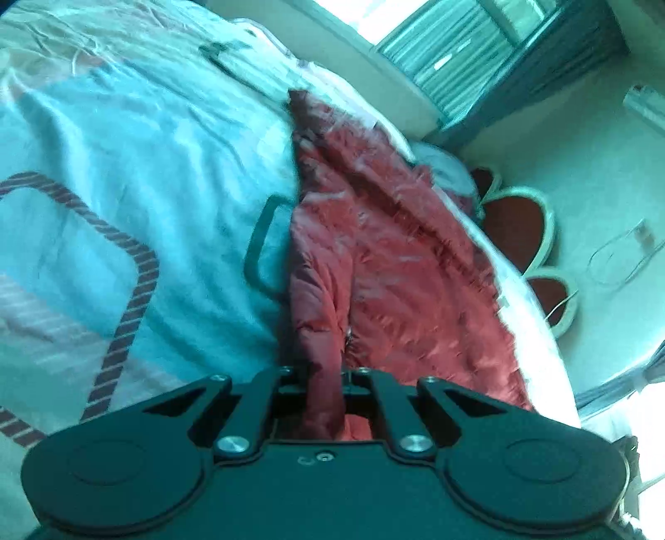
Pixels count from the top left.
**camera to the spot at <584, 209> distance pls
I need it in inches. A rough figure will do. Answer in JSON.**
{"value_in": 48}

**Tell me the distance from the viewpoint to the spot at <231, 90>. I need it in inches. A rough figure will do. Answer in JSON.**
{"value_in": 11}

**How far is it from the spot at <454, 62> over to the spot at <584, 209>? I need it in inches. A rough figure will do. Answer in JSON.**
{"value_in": 48}

